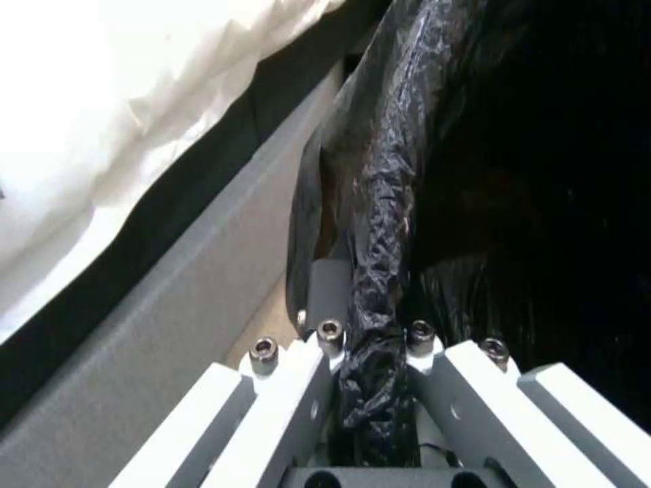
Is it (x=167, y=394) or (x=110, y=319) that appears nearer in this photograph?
(x=110, y=319)

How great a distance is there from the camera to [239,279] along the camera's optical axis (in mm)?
532

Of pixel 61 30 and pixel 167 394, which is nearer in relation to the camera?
pixel 61 30

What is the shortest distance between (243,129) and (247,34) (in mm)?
128

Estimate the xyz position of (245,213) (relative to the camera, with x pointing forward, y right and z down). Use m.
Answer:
(0.523, -0.129, -0.040)

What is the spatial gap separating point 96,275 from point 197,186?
0.505ft

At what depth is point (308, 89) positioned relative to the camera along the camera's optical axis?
726mm

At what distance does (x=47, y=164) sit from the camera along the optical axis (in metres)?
0.223

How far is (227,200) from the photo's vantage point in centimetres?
50.0

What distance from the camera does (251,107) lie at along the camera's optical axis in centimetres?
53.7

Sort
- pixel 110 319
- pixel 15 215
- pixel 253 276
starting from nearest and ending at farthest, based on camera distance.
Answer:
1. pixel 15 215
2. pixel 110 319
3. pixel 253 276

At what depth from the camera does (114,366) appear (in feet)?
1.176

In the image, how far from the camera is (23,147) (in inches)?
8.27

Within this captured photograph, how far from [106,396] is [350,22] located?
839mm

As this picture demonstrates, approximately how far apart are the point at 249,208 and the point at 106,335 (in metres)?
0.244

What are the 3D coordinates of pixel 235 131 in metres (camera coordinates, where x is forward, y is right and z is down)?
(0.508, -0.140, -0.132)

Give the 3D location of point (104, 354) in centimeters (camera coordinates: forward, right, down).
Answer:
(34.7, -23.3, 8.5)

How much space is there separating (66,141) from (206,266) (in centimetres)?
24.0

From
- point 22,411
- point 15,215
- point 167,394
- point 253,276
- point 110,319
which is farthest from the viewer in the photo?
point 253,276

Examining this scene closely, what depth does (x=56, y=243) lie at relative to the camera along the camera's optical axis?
245mm

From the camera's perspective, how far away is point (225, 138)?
49.0cm

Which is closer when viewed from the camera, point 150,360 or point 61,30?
point 61,30

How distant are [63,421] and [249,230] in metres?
0.295
